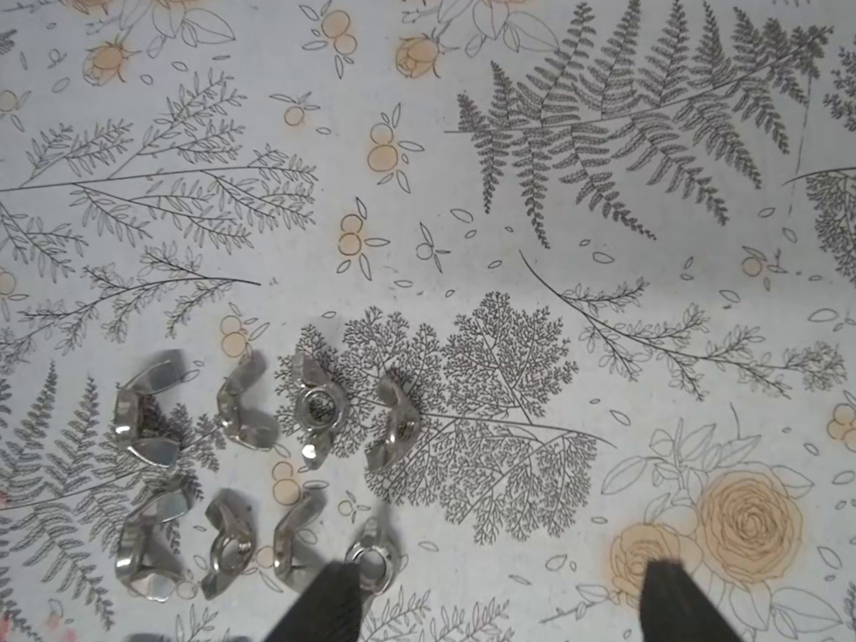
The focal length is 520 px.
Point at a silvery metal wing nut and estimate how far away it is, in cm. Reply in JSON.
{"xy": [149, 570], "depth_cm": 19.9}
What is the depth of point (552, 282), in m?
0.208
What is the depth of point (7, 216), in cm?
22.3
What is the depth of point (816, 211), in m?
0.206
